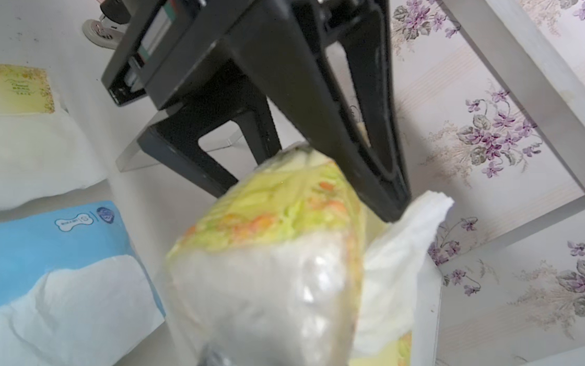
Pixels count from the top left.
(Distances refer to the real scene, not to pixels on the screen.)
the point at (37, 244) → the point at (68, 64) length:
24.0 cm
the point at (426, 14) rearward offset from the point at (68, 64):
21.6 cm
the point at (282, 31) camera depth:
9.1 cm
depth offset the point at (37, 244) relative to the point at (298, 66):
11.3 cm
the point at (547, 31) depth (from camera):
51.5 cm
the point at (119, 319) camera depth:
22.3 cm
